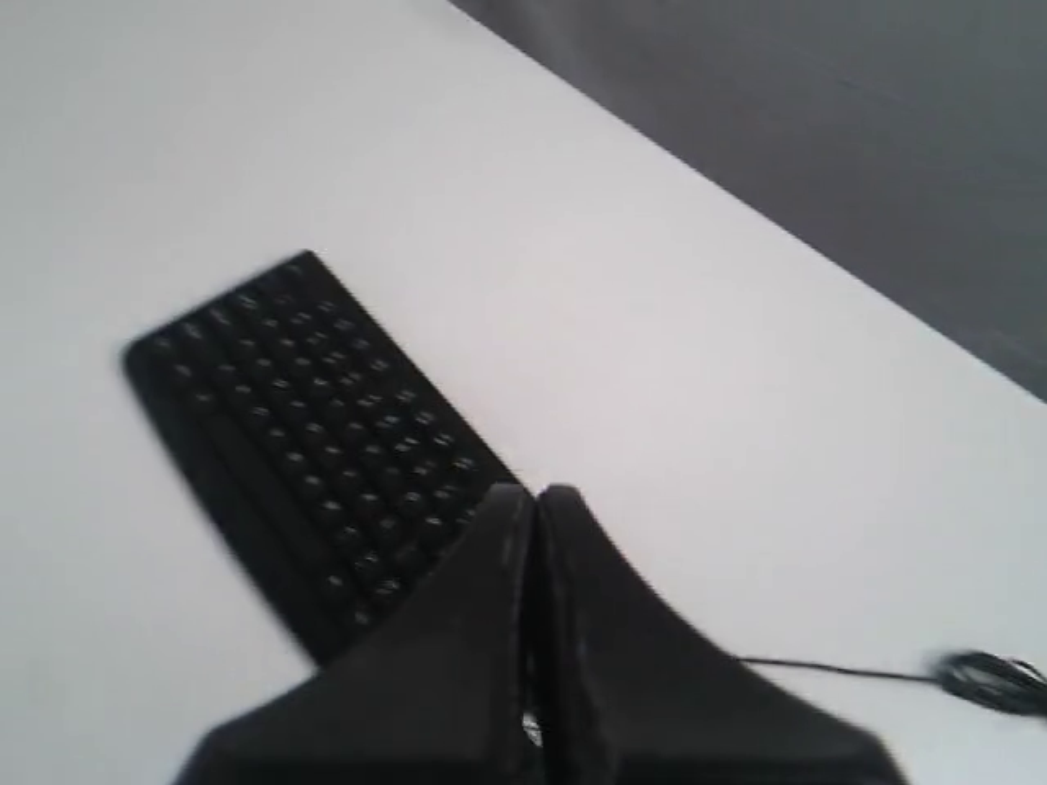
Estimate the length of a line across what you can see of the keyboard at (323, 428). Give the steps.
Actual size ≈ 14.5 cm
Endpoints: (211, 519), (409, 360)
Apparent size = √((409 - 211)² + (519 - 360)²) = 254 px
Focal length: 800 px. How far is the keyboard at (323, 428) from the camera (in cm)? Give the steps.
Depth = focal length × actual size / apparent size = 800 × 14.5 / 254 = 45.7 cm
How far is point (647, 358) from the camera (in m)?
0.55
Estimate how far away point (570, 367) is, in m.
0.54
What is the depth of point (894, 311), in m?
0.58
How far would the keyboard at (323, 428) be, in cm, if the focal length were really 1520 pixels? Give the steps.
Depth = focal length × actual size / apparent size = 1520 × 14.5 / 254 = 86.8 cm
